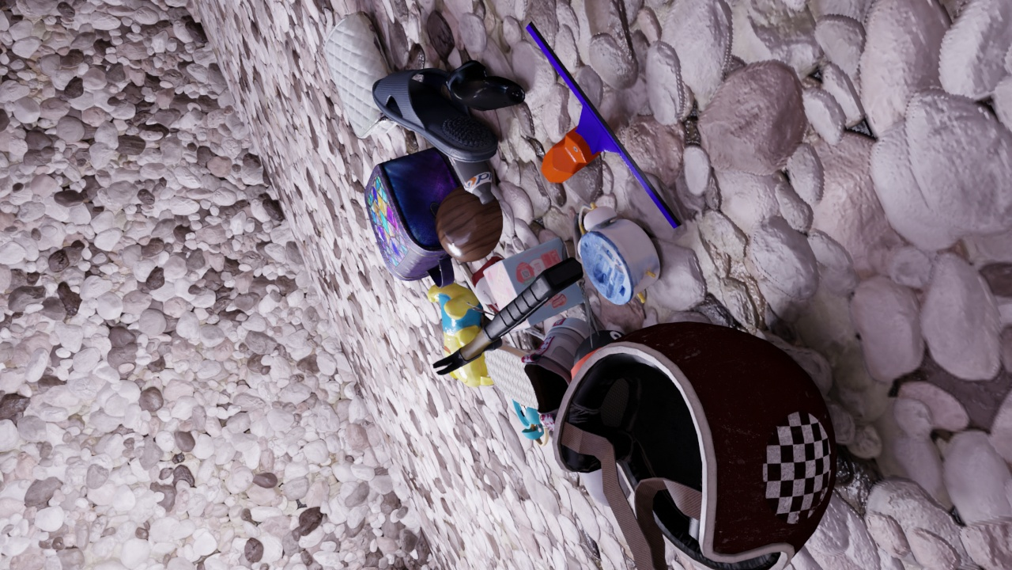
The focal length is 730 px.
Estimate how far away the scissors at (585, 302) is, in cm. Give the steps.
Opposite edges: (583, 206), (590, 346)
Physical size across the view ≈ 17.3 cm
Size in pixels = √((590 - 583)² + (346 - 206)²) = 140 px
Distance from the camera = focal length × physical size / size in pixels = 730 × 17.3 / 140 = 90.2 cm
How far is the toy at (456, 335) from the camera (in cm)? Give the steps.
Opposite edges: (450, 284), (479, 386)
Physical size across the view ≈ 19.7 cm
Size in pixels = √((479 - 450)² + (386 - 284)²) = 106 px
Distance from the camera = focal length × physical size / size in pixels = 730 × 19.7 / 106 = 135.7 cm
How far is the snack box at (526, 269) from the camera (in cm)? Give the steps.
Opposite edges: (476, 294), (569, 257)
Physical size across the view ≈ 13.5 cm
Size in pixels = √((569 - 476)² + (294 - 257)²) = 100 px
Distance from the camera = focal length × physical size / size in pixels = 730 × 13.5 / 100 = 98.5 cm
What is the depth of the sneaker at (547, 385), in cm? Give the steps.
Opposite edges: (613, 330), (598, 504)
Physical size across the view ≈ 22.8 cm
Size in pixels = √((613 - 598)² + (504 - 330)²) = 175 px
Distance from the camera = focal length × physical size / size in pixels = 730 × 22.8 / 175 = 95.1 cm
